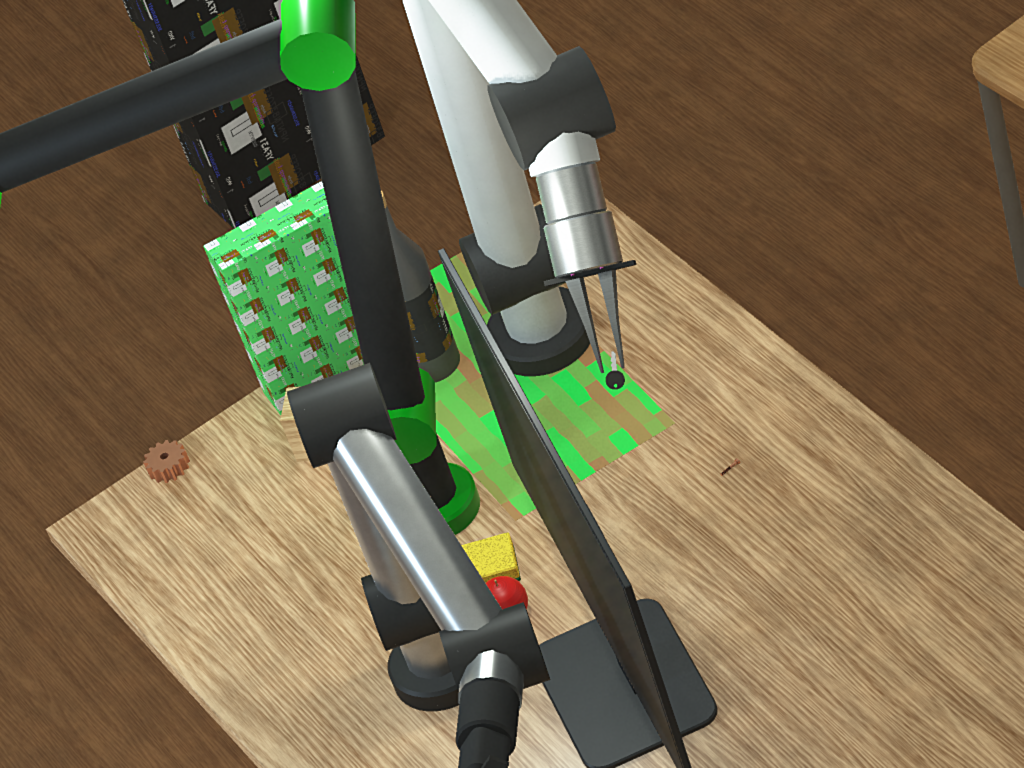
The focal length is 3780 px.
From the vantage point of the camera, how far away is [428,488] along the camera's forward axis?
4.658 meters

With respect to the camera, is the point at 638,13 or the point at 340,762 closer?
the point at 340,762

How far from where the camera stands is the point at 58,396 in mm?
6192

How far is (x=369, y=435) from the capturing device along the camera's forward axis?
4.214 meters

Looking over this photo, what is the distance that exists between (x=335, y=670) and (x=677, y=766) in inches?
22.44

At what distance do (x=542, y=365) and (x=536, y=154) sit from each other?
62.5 centimetres

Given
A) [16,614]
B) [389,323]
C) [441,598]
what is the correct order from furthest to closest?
[16,614], [389,323], [441,598]

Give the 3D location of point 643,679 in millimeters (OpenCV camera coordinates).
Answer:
(144, 323, 4136)

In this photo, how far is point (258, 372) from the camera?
490.1cm

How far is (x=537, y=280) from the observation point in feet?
15.625

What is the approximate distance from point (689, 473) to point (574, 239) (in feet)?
1.725

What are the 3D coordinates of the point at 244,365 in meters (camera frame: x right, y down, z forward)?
(-0.434, -0.030, 6.136)

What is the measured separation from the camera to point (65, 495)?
6025 mm

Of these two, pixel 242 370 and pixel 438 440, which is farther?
pixel 242 370

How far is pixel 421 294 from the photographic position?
15.729 ft

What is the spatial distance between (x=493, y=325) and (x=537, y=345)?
77 mm

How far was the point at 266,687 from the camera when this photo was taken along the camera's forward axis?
4596mm

